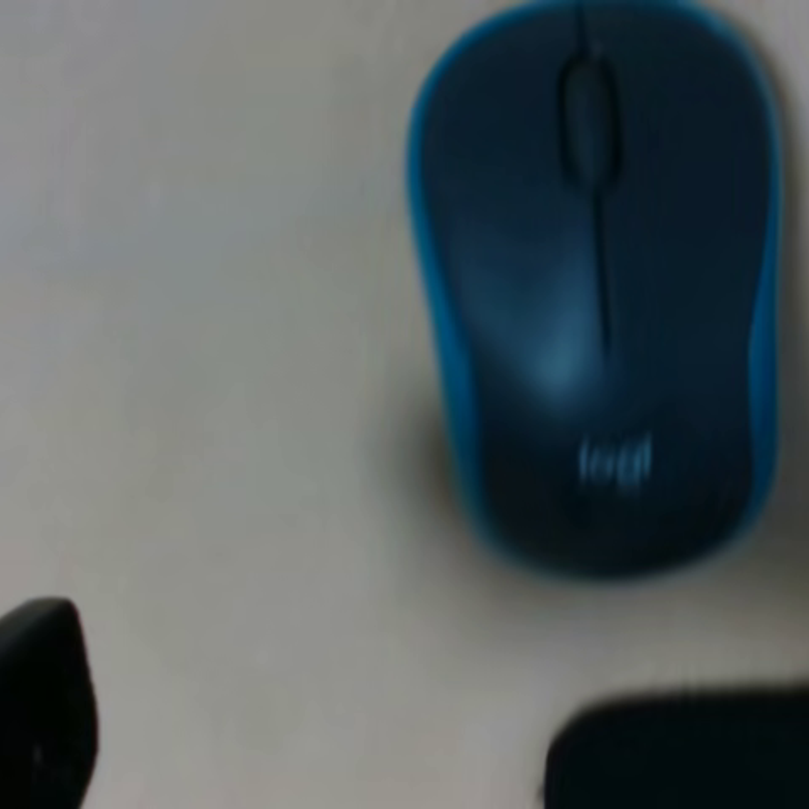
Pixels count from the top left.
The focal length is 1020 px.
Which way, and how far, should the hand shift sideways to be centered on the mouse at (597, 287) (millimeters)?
15 to the right
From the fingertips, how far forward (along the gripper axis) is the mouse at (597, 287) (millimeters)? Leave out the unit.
44
